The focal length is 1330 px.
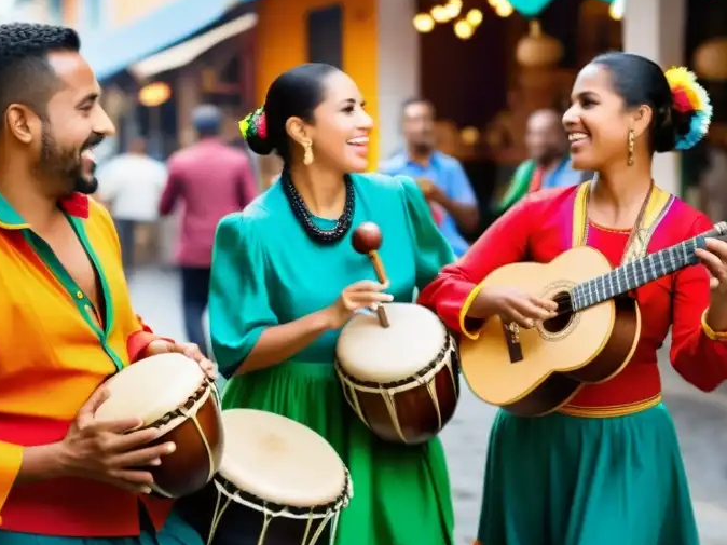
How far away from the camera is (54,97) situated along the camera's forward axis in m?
2.53

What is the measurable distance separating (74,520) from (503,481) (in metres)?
1.64

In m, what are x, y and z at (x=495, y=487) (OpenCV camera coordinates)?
(0.39, 0.63, 3.93)

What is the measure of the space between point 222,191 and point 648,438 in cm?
649

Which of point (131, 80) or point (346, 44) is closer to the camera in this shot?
point (346, 44)

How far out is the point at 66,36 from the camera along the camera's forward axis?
102 inches

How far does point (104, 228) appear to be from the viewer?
2.81 metres

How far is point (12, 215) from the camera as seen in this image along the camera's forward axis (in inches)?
99.0

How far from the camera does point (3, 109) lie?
252cm

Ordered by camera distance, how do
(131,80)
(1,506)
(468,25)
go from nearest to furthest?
(1,506), (468,25), (131,80)

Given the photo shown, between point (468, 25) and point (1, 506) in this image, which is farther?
point (468, 25)

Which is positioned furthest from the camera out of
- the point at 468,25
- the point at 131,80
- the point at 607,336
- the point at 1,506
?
the point at 131,80

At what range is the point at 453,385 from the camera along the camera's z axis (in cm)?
359

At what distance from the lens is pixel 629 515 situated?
3.55 meters

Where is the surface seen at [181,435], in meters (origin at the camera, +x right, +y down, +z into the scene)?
(-0.34, 0.31, 2.51)

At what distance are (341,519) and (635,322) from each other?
0.98 metres

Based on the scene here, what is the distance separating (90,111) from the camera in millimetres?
2593

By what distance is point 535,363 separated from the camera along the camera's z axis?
11.7ft

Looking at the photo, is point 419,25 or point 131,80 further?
point 131,80

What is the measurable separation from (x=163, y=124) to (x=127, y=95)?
50.8 inches

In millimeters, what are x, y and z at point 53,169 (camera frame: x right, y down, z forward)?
(-598, -198, 2555)

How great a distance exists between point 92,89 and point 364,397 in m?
1.29

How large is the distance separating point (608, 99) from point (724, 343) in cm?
73
